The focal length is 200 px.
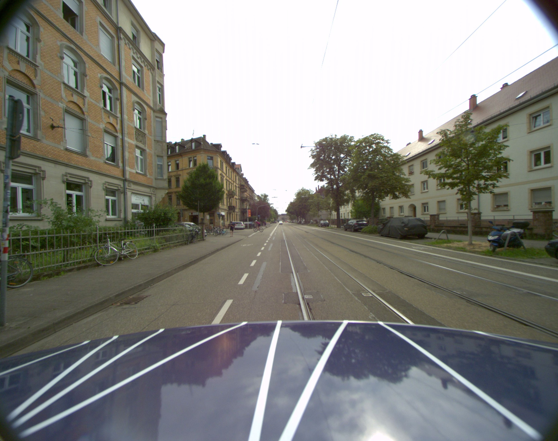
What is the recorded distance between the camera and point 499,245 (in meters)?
8.25

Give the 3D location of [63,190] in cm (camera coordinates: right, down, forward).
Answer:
(-1217, -184, 1100)

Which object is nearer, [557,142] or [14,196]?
[14,196]

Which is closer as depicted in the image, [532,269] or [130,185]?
[532,269]

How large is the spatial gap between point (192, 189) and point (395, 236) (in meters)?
21.3

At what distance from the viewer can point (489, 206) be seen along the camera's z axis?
18.6m

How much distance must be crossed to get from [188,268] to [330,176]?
99.0 ft

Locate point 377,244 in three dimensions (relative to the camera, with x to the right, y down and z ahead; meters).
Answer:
(6.23, 1.40, 12.55)

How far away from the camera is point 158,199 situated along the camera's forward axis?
19248mm

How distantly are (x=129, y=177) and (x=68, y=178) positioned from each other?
4.52 m

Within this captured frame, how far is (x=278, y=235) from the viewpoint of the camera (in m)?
22.3

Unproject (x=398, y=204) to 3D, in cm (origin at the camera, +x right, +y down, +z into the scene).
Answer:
(1993, -312, 3292)

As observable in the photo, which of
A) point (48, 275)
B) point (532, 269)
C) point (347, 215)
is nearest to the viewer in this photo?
point (48, 275)

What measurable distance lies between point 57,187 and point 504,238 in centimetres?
2226

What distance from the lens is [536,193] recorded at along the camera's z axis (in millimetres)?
15256

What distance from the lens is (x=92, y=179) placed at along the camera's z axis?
12782 millimetres

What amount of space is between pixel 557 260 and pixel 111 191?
918 inches

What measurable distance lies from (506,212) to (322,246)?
18.2 meters

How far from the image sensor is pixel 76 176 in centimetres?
1180

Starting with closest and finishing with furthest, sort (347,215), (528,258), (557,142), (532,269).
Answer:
(532,269), (528,258), (557,142), (347,215)

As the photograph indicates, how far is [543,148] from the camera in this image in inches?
577

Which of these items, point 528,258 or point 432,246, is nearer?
point 528,258

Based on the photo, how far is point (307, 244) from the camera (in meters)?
13.3
